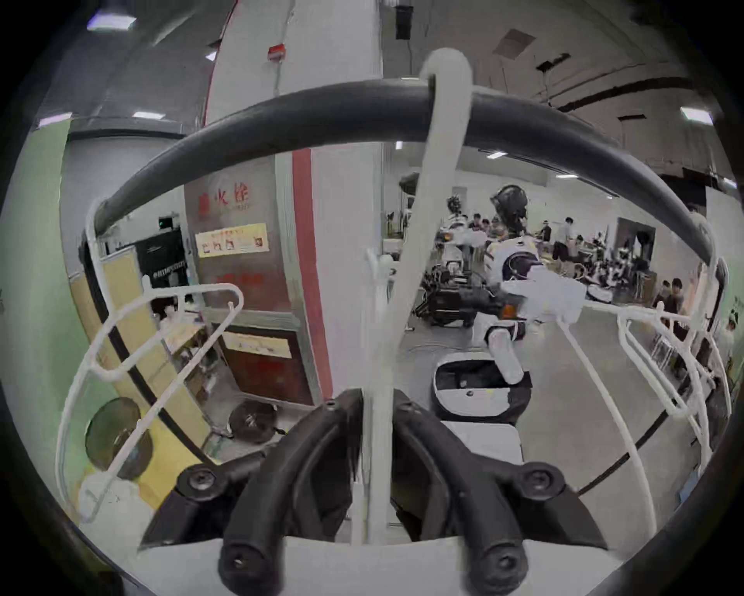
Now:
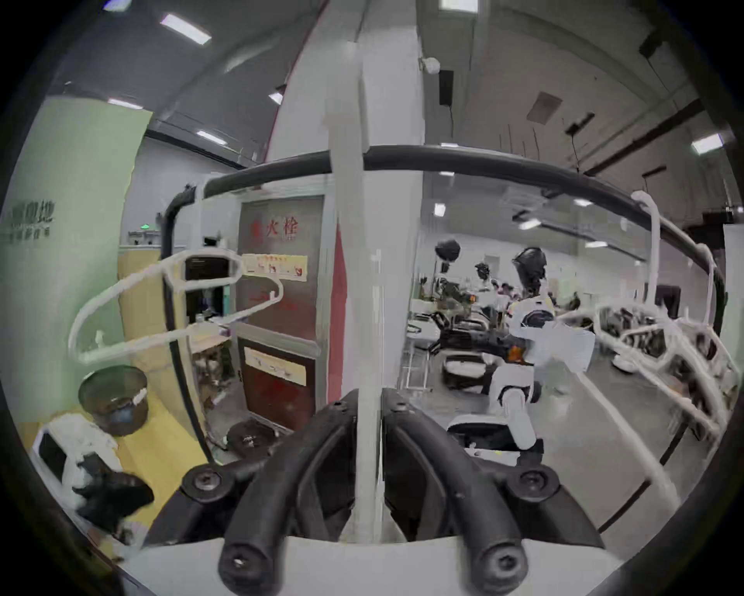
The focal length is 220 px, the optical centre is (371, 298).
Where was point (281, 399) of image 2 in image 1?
[269, 375]
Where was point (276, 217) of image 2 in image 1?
[223, 185]
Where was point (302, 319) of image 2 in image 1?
[273, 292]
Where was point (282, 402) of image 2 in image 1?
[271, 377]
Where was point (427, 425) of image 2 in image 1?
on the gripper
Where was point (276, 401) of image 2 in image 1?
[267, 379]
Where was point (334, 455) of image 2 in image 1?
on the gripper
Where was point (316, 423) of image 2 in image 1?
on the gripper
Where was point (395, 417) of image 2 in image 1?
on the gripper
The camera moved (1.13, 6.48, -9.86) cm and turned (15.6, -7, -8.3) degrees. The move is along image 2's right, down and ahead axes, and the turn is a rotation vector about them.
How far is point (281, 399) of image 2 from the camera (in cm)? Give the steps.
Same point in image 1: (269, 375)
Lens distortion: too large to triangulate
Depth ≈ 108.0 cm
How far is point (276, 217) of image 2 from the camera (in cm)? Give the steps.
Same point in image 1: (223, 185)
Lens distortion: too large to triangulate
Depth ≈ 99.1 cm
